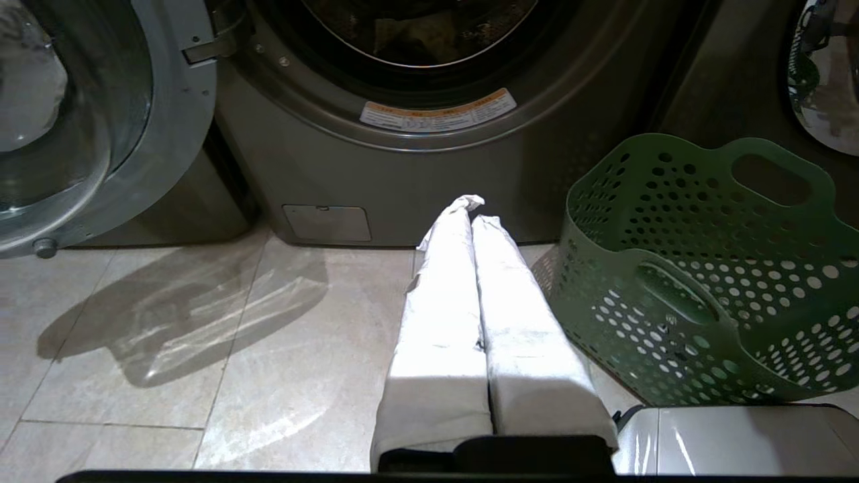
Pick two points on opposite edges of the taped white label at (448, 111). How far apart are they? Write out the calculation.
Real size ~ 24.1 cm
Edge pixels: (362, 121), (516, 105)
Size in pixels = sqrt((516 - 362)**2 + (121 - 105)**2) = 155 px
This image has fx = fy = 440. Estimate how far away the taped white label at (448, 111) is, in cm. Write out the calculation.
Distance from the camera = focal length * real size / size in pixels = 440 * 24.1 / 155 = 68.4 cm
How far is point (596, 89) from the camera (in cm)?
62.3
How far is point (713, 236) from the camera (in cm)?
71.9
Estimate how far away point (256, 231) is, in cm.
96.7
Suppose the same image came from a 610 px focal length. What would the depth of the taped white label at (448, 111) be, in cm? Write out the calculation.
Distance from the camera = focal length * real size / size in pixels = 610 * 24.1 / 155 = 94.8 cm
